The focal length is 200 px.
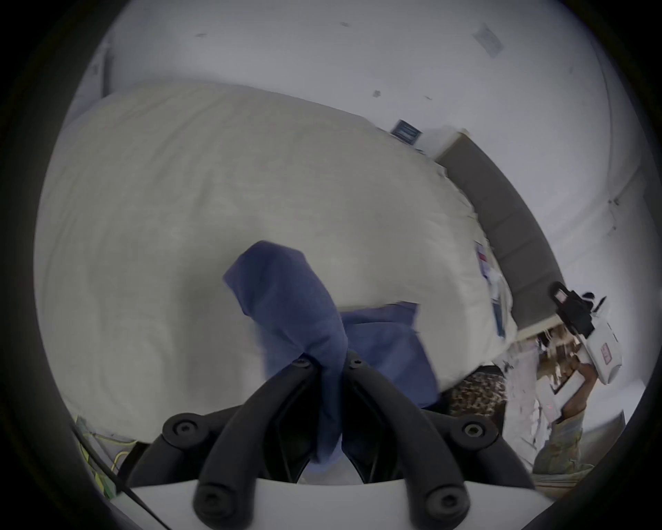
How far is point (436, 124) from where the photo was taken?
902 mm

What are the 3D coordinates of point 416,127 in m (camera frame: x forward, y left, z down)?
(0.940, -0.526, -0.859)

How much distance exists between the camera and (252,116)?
0.45 meters

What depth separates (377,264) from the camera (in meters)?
0.38

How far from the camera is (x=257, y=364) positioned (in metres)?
0.21

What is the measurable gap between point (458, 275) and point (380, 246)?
1.049 ft

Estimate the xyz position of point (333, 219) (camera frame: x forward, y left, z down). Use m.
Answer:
(0.378, -0.003, -0.091)

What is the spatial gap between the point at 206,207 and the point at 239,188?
7.3 cm

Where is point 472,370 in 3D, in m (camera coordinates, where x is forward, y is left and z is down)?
(0.396, -0.387, 0.288)

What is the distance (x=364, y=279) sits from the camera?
1.146 feet

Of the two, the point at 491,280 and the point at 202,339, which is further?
the point at 491,280

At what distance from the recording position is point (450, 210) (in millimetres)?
712

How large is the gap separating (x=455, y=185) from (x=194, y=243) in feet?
3.97

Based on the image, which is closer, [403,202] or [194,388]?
[194,388]

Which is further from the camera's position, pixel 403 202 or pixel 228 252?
pixel 403 202

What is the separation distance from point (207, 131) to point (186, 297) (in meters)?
0.41

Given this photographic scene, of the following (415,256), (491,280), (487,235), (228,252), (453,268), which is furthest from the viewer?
(487,235)

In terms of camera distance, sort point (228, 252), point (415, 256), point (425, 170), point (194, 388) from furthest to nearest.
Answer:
point (425, 170) → point (415, 256) → point (228, 252) → point (194, 388)

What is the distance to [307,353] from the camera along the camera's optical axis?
0.10m

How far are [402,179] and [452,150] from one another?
715 mm

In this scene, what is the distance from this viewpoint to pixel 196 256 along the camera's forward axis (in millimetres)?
232

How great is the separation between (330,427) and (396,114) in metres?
1.30

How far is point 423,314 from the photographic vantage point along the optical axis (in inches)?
15.11
